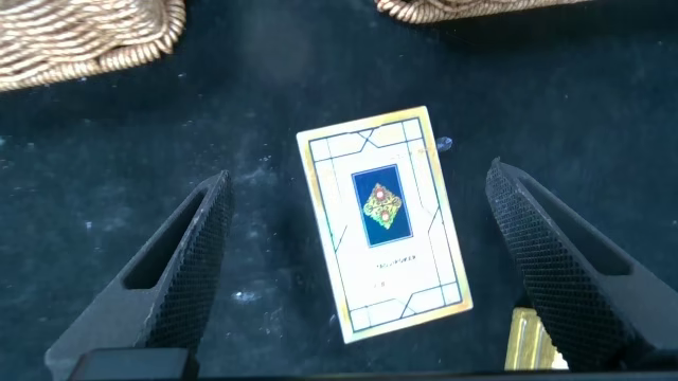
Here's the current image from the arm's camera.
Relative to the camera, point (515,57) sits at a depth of 0.178 m.
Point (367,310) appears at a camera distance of 0.153 m.
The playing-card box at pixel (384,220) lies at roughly 0.157 m from the camera.
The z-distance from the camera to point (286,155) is 0.163 m.
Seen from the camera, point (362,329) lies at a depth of 0.151 m.
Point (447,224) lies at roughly 0.162 m from the camera.
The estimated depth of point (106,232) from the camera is 0.152 m.
